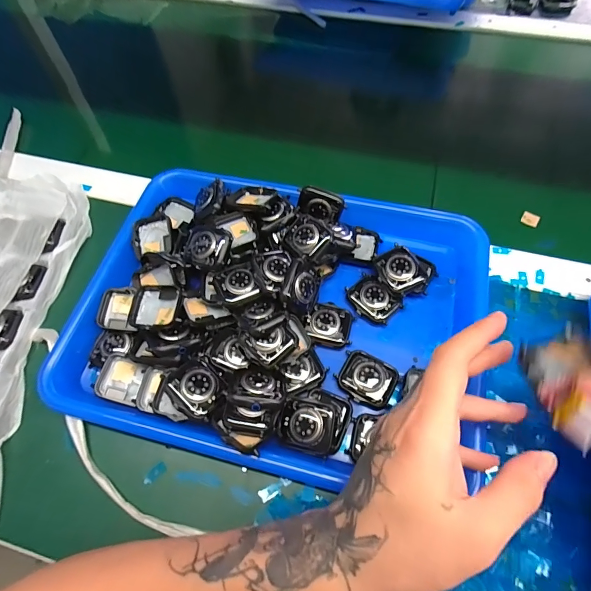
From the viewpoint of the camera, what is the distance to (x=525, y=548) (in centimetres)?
24.7

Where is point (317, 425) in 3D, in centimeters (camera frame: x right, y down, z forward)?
(1.6, 9.5, 26.7)

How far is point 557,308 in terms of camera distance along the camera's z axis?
1.074 ft

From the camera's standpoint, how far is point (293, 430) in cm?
27.0

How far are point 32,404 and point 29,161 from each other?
30.9cm

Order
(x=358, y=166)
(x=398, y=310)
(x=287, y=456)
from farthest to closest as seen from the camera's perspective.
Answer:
(x=358, y=166), (x=398, y=310), (x=287, y=456)

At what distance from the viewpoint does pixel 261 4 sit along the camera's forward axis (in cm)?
59.8

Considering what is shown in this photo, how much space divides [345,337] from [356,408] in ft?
0.194

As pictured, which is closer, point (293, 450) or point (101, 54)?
point (293, 450)

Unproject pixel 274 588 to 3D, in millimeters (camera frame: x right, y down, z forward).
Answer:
(-10, 143, 179)

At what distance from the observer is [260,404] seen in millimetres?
257

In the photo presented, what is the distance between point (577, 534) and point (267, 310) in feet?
0.866

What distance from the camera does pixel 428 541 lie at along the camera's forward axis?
0.540ft

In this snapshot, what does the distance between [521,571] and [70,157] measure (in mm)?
1208

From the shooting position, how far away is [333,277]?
1.131 feet

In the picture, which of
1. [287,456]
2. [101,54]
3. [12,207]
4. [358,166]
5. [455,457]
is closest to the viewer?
[455,457]

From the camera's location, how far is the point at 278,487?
0.270m

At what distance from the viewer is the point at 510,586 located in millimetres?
239

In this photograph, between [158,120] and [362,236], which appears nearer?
[362,236]

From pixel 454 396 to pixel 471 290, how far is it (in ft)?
0.516

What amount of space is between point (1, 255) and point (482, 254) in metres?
0.450

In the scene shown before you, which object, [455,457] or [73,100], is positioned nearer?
[455,457]

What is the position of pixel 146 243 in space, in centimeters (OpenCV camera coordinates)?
(-14.2, -5.0, 34.8)
